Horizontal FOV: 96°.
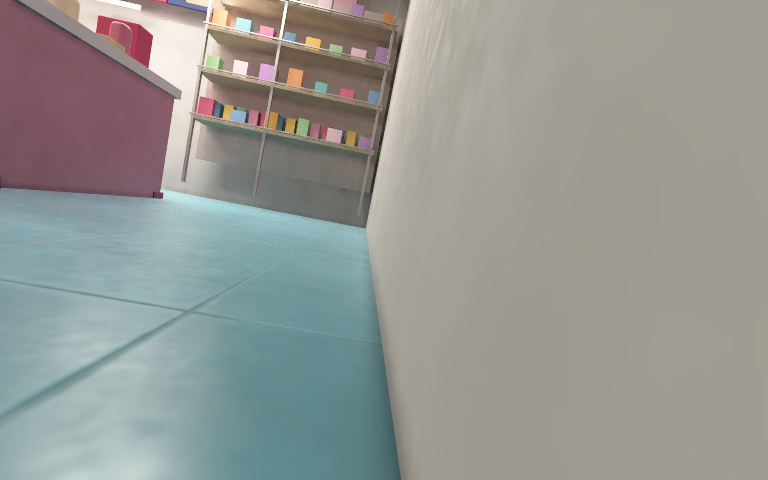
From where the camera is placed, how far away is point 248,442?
0.928ft

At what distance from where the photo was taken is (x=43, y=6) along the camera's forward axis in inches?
60.65

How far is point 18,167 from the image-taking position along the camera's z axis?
1597 mm

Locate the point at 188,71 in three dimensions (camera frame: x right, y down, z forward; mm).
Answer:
(-2411, -2078, 4313)

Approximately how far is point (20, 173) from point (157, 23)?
3.678 meters

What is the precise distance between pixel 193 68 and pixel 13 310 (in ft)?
15.918

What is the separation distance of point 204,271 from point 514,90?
78.2 cm

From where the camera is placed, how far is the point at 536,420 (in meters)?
0.115

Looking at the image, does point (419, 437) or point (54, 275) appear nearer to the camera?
point (419, 437)

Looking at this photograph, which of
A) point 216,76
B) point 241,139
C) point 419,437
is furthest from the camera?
point 241,139

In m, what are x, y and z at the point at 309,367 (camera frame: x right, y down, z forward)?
(-0.092, 0.157, 0.431)

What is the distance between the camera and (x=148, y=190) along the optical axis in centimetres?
257.6

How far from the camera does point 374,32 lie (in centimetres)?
395.8

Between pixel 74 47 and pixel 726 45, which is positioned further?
pixel 74 47

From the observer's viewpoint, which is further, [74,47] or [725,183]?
[74,47]

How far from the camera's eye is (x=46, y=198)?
1477mm

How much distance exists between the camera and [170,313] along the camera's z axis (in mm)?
514

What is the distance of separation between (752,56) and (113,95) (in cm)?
273.8

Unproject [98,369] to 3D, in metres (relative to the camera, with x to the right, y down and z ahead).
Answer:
(-0.279, 0.126, 0.341)

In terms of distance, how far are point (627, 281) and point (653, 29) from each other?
7.0cm

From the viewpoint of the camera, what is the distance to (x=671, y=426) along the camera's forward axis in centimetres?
7.0

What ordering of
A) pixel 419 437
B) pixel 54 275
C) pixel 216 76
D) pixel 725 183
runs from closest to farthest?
pixel 725 183, pixel 419 437, pixel 54 275, pixel 216 76

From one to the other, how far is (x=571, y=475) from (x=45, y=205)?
1769 millimetres
